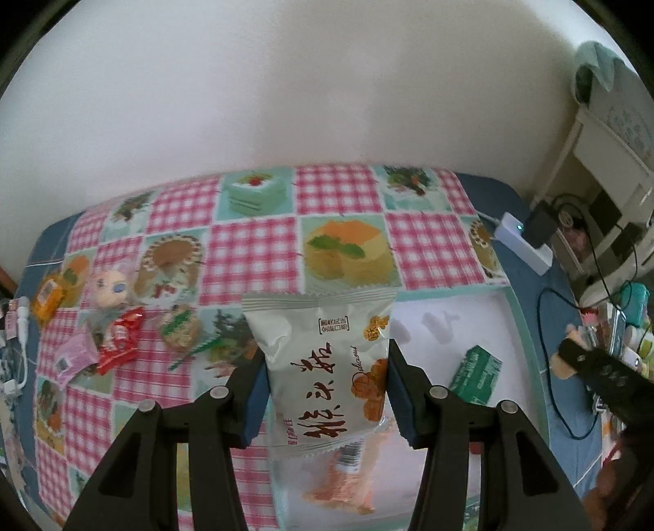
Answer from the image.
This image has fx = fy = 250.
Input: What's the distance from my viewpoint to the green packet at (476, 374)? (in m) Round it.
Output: 0.20
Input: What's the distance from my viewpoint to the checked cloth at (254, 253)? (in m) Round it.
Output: 0.30
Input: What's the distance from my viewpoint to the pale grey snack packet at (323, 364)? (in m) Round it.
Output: 0.10
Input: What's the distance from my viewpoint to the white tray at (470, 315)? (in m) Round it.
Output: 0.26
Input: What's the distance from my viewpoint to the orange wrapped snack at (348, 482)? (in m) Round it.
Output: 0.14
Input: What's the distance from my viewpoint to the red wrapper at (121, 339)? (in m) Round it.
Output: 0.20
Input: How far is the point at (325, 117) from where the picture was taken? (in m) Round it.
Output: 0.33
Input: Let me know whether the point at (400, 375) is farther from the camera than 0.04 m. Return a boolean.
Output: true
